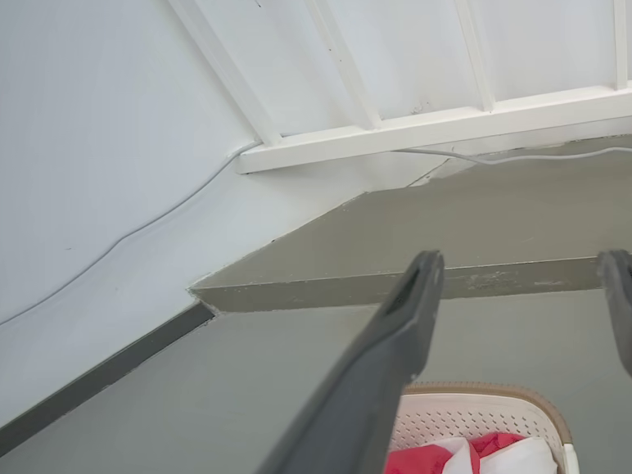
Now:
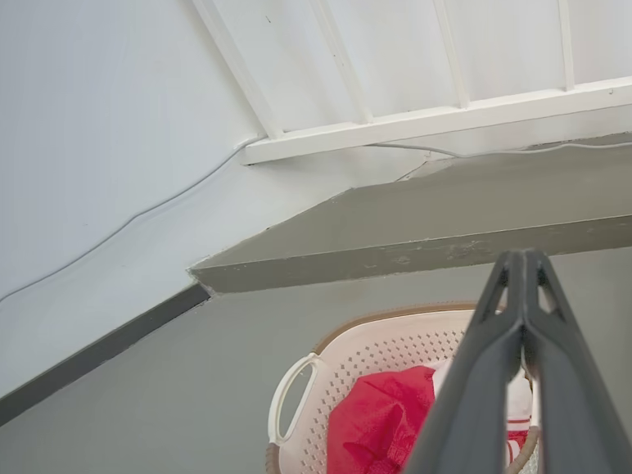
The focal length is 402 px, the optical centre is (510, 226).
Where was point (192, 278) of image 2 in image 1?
[194, 298]
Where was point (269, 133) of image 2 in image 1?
[265, 139]
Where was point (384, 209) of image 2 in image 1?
[398, 222]
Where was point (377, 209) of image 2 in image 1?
[391, 223]
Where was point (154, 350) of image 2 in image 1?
[155, 377]
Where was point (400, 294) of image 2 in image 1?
hidden
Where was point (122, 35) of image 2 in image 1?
[85, 34]
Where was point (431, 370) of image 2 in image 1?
[445, 454]
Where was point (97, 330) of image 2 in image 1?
[97, 354]
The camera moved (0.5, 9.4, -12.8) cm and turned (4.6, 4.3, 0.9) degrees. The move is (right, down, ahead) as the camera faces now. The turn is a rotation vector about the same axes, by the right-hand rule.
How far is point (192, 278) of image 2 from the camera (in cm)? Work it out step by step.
In image 1: (194, 298)
Lens distortion: too large to triangulate
Depth by eye: about 81.3 cm
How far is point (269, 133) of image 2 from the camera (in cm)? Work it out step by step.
In image 1: (265, 139)
Lens distortion: small
Without the rotation = (265, 139) rotated by (-4.6, -4.3, -0.9) degrees = (224, 173)
Parallax in x = 224 - 269 = -45 px
Pixels from centre = 224 - 510 = -286 px
Depth = (focal length * move right - pixels from centre * move ahead) / parallax = (402 * 0.5 - (-286) * (-12.8)) / (-45) = (201 - 3660.8) / (-45) = -3459.8 / (-45) = 76.9 cm
